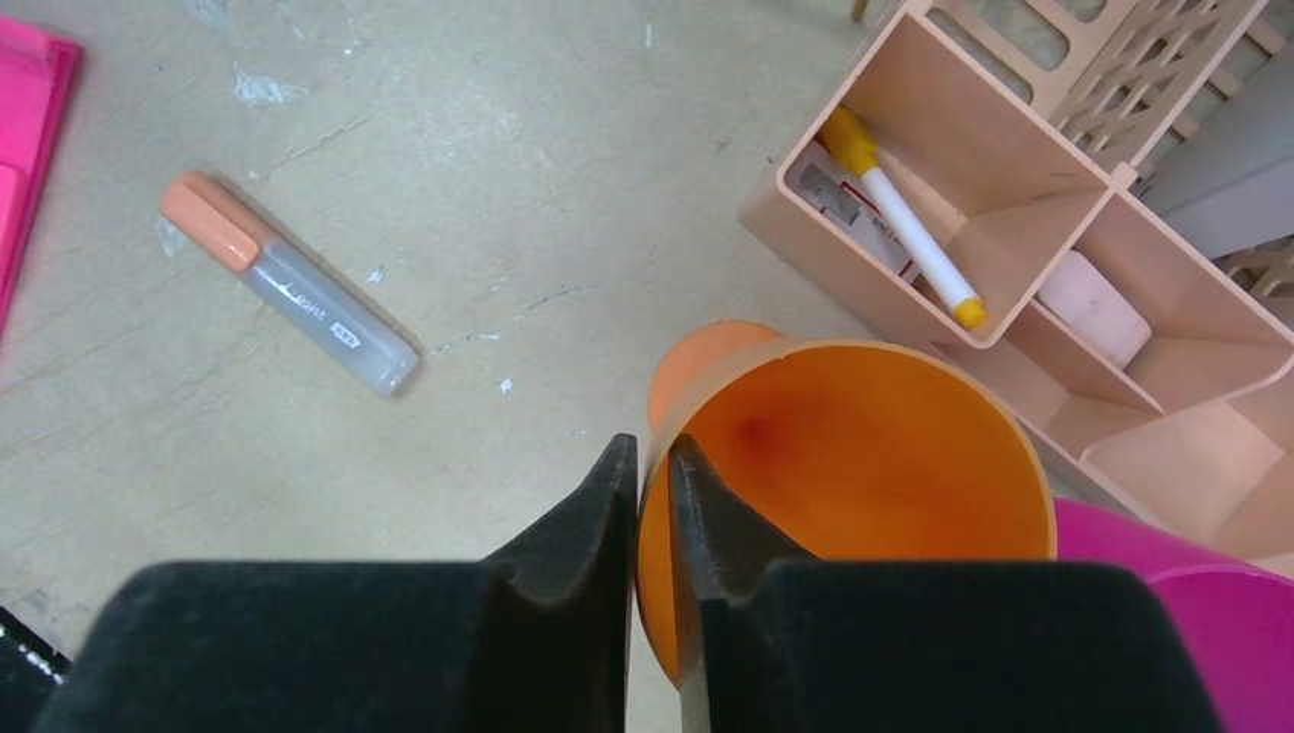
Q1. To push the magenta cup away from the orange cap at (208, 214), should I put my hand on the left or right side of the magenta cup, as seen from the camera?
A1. Left.

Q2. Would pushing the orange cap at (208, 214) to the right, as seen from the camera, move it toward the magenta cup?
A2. Yes.

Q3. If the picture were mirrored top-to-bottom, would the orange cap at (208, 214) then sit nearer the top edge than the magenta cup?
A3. No.

